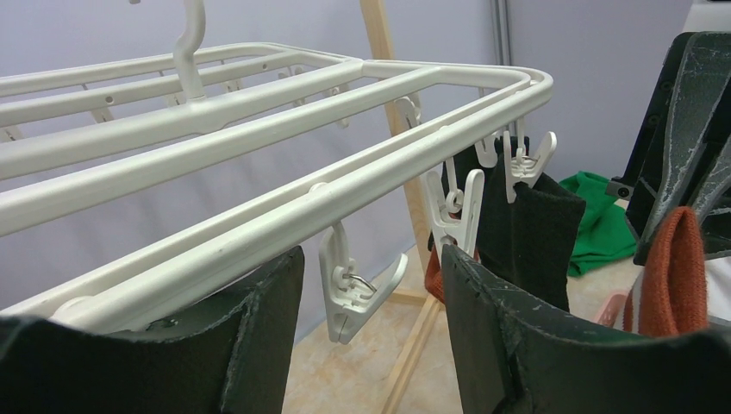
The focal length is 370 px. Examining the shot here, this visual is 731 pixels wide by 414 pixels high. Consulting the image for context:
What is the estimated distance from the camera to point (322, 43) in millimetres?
620

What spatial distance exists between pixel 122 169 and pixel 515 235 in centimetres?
22.5

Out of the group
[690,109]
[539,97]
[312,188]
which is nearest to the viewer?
[312,188]

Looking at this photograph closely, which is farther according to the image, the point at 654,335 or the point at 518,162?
the point at 518,162

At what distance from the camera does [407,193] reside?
54.8cm

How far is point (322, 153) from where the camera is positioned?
665 mm

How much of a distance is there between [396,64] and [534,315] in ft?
0.887

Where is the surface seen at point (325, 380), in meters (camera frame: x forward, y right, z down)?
(0.591, -0.073, 0.277)

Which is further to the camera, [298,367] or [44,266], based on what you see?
[298,367]

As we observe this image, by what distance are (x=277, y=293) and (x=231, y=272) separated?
0.055 ft

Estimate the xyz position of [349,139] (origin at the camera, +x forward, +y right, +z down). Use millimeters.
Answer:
(694, -41, -126)

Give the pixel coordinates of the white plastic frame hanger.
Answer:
(259,233)

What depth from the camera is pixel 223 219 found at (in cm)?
10.4

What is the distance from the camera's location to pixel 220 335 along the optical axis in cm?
7.1

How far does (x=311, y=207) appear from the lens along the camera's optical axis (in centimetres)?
11.3

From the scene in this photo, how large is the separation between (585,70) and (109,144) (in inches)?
35.46

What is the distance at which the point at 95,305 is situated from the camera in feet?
0.258

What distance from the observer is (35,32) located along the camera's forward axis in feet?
1.338
